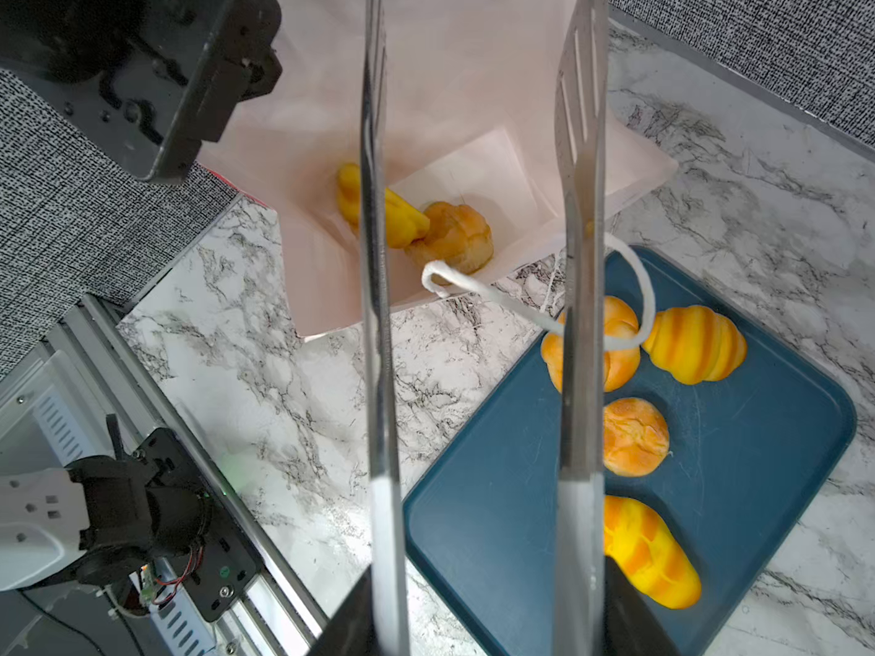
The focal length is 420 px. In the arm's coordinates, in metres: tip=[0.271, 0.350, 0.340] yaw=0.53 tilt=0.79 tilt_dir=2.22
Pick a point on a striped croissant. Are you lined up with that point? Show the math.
Striped croissant: at (695, 344)
Going straight down, the gripper lands at: (528, 522)
Gap right in the picture ~ 0.154 m
Gap up in the picture ~ 0.144 m
Picture right, in the arm's axes = (cos(yaw), sin(yaw)) = (cos(0.53), sin(0.53)) = (0.863, 0.506)
Picture up, in the arm's axes = (-sin(yaw), cos(yaw)) = (-0.506, 0.863)
Move = gap right * picture right + gap up * picture up = 0.154 * (0.863, 0.506) + 0.144 * (-0.506, 0.863) = (0.060, 0.202) m
Target = tip + move = (0.271, 0.350) + (0.060, 0.202) = (0.331, 0.552) m
Length of the move = sqrt(0.060**2 + 0.202**2) = 0.211 m
Lined up (within 0.02 m)? 0.211 >= 0.02, so no
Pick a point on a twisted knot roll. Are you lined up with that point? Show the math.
Twisted knot roll: at (455, 239)
Going straight down, the gripper lands at: (528, 522)
Gap right in the picture ~ -0.054 m
Gap up in the picture ~ 0.214 m
Picture right, in the arm's axes = (cos(yaw), sin(yaw)) = (cos(0.53), sin(0.53)) = (0.863, 0.506)
Picture up, in the arm's axes = (-sin(yaw), cos(yaw)) = (-0.506, 0.863)
Move = gap right * picture right + gap up * picture up = -0.054 * (0.863, 0.506) + 0.214 * (-0.506, 0.863) = (-0.155, 0.157) m
Target = tip + move = (0.271, 0.350) + (-0.155, 0.157) = (0.116, 0.507) m
Length of the move = sqrt((-0.155)**2 + 0.157**2) = 0.221 m
Lined up (within 0.02 m)? 0.221 >= 0.02, so no
